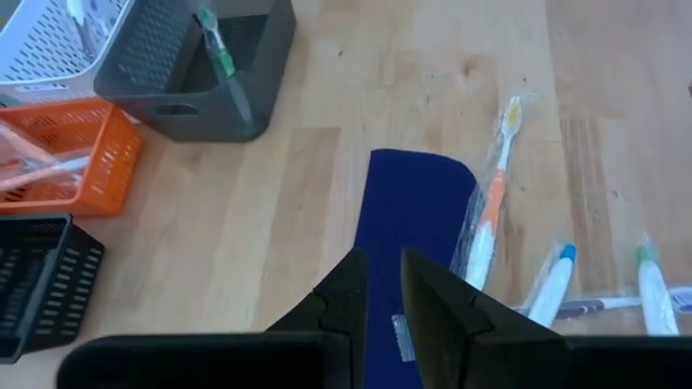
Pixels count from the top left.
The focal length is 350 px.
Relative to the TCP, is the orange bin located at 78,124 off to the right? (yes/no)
No

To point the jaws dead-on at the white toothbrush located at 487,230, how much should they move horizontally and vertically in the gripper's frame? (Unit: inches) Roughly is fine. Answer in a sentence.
The alignment correction needed for the white toothbrush located at 487,230 in the gripper's own frame is 4 in to the right and 2 in down.

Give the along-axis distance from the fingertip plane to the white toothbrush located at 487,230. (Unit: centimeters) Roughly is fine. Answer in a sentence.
The forward offset of the white toothbrush located at 487,230 from the gripper's fingertips along the gripper's axis is 13 cm.

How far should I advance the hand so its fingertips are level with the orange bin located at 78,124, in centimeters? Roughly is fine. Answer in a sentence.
The axial distance from the jaws to the orange bin located at 78,124 is 27 cm.

